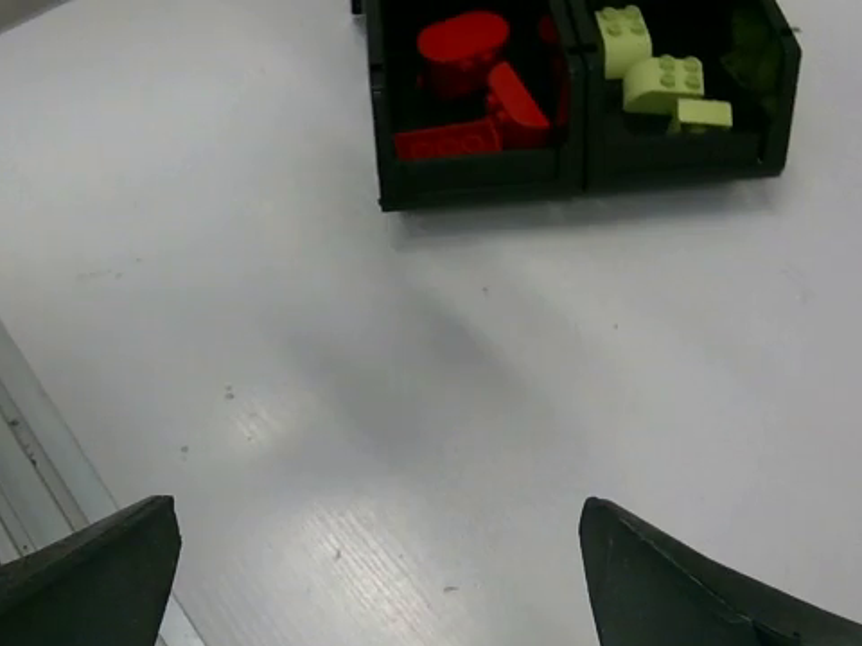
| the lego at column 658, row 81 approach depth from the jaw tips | 15.3 inches. |
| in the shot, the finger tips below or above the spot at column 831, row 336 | Below. |
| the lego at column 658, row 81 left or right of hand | Right. |
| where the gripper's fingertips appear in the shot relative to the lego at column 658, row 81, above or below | Below. |
